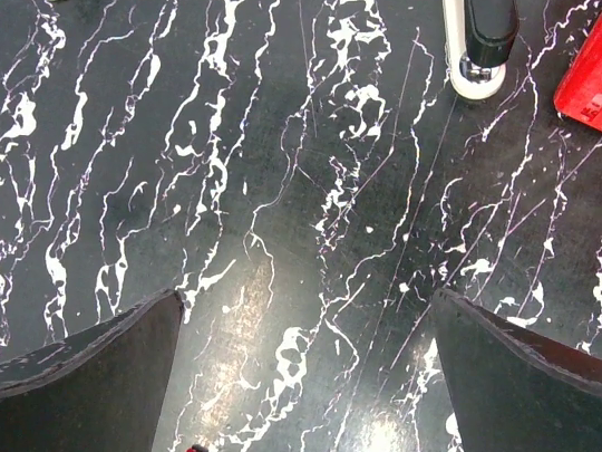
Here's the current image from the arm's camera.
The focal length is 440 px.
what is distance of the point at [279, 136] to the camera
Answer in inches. The camera is 13.6 in from the point at [279, 136].
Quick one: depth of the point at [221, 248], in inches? 13.6 in or so.
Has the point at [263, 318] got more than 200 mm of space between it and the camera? yes
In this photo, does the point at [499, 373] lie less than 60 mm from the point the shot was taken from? no
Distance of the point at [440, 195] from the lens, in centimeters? The depth is 31.4 cm.
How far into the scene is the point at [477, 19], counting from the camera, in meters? I'd say 0.264 m.
